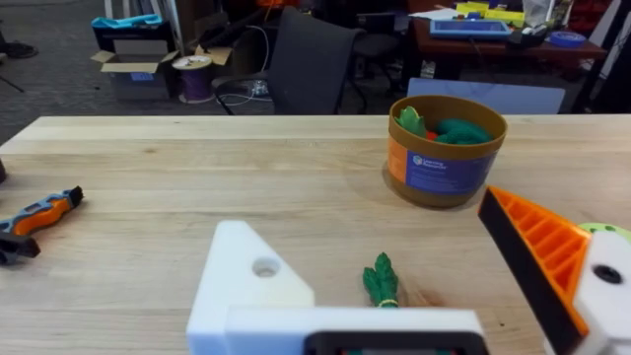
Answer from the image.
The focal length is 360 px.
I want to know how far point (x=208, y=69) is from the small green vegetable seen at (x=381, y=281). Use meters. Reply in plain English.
distance from point (x=208, y=69) to the small green vegetable seen at (x=381, y=281) is roughly 2.879m
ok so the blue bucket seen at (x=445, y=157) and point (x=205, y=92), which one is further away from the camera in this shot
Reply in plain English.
Of the pair the blue bucket seen at (x=445, y=157) and point (x=205, y=92), the one farther out is point (x=205, y=92).
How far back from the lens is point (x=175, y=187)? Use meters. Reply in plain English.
Point (x=175, y=187) appears at a camera distance of 0.487m.
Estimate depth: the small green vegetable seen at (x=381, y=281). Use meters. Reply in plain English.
The depth of the small green vegetable seen at (x=381, y=281) is 0.333m.
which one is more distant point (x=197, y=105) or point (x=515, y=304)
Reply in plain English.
Of point (x=197, y=105) and point (x=515, y=304), the one with the larger depth is point (x=197, y=105).
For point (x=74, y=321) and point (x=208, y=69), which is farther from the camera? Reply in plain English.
Between point (x=208, y=69) and point (x=74, y=321), the one that lies farther from the camera is point (x=208, y=69).
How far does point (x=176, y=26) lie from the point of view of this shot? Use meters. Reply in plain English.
The estimated depth of point (x=176, y=26) from the camera is 2.987m.
